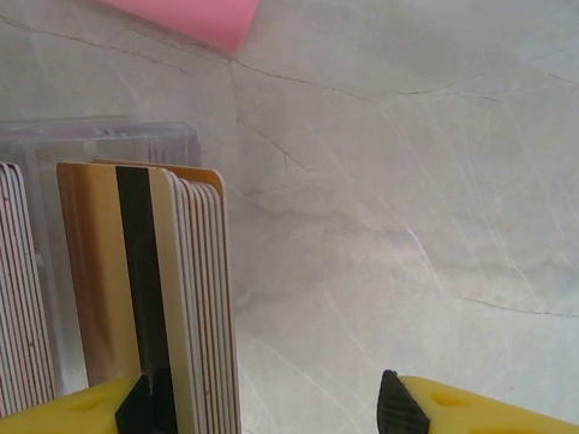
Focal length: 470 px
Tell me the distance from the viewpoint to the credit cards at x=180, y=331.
3.2 inches.

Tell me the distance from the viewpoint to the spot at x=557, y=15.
5.8 inches.

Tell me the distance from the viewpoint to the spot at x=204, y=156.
5.7 inches.

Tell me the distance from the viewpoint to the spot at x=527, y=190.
6.2 inches.

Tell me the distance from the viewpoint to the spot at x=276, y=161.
5.8 inches.

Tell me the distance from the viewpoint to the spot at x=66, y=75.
5.3 inches.

